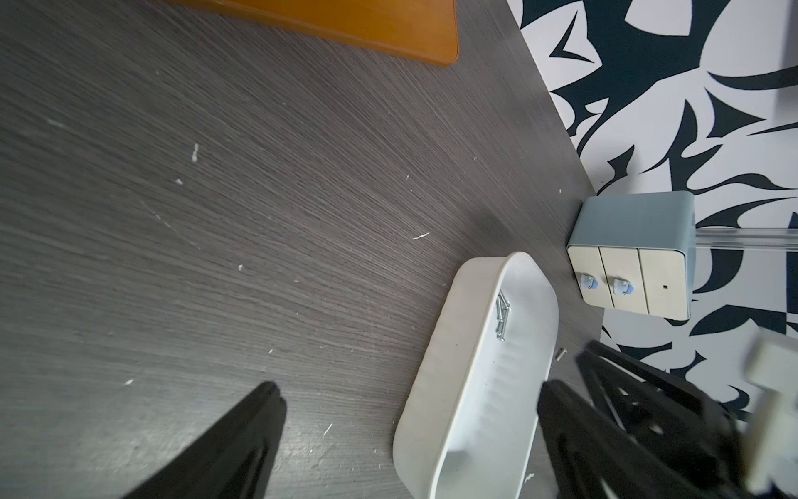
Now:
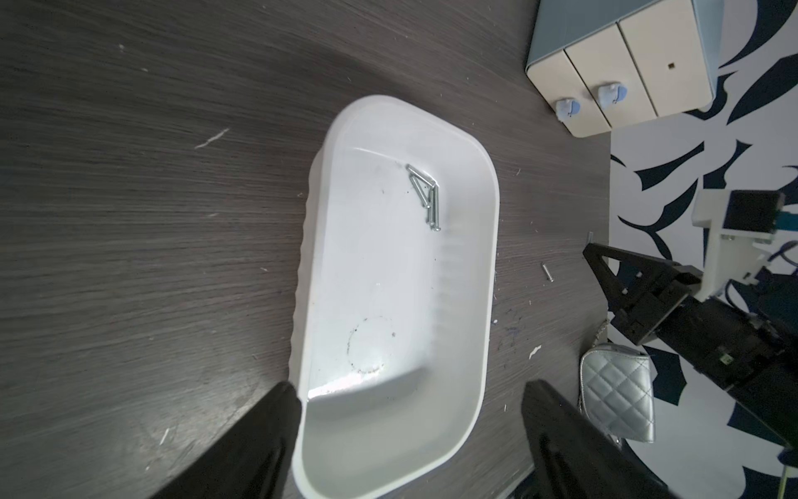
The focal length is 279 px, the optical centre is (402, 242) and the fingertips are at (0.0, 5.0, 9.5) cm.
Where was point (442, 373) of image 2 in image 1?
[482, 459]
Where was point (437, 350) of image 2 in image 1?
[479, 440]
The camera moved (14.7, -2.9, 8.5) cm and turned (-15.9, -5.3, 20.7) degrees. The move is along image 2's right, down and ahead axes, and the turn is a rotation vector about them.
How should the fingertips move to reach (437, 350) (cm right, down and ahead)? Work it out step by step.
Match in image 1: (479, 440)
Lens distortion: small
Without the rotation = (479, 440) rotated by (15.9, 5.3, -20.7) degrees = (543, 308)
Disparity in x = 543 - 437 = 106 px
Pixels from centre = 543 - 402 = 141 px
Depth = (focal length * move right - pixels from centre * move ahead) / disparity = (279 * 14.7 - 141 * 8.5) / 106 = (4101.3 - 1198.5) / 106 = 2902.8 / 106 = 27.4 cm
Right of the camera ~ 3.5 cm
Down from the camera ~ 9.9 cm
From the fingertips = (right, down, depth) - fingertips = (3.5, 9.9, 27.4) - (0.0, 5.0, 9.5) = (3.5, 4.9, 17.9) cm
Between the fingers? no
